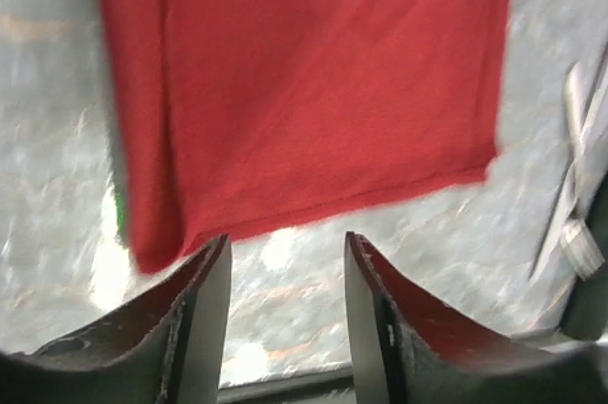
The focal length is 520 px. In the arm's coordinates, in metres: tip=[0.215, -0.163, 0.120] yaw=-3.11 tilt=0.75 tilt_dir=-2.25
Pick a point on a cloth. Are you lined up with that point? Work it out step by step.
Cloth: at (305, 16)
Where the gripper would land if lowered straight down: (166, 159)
Offset right in the image ≈ 0.074 m
Offset up in the image ≈ 0.061 m
Image right, in the arm's axes = (cos(yaw), sin(yaw)) = (cos(-3.11), sin(-3.11)) = (-1.000, -0.032)
Image up, in the arm's axes = (-sin(yaw), cos(yaw)) = (0.032, -1.000)
Move = offset right × image right + offset up × image up = 0.074 × (-1.000, -0.032) + 0.061 × (0.032, -1.000) = (-0.072, -0.063) m
Goal = tip + move = (0.215, -0.163) + (-0.072, -0.063) = (0.143, -0.226) m
Distance to move = √((-0.072)² + (-0.063)²) = 0.096 m
Lined up (within 0.02 m)? 0.096 ≥ 0.02, so no
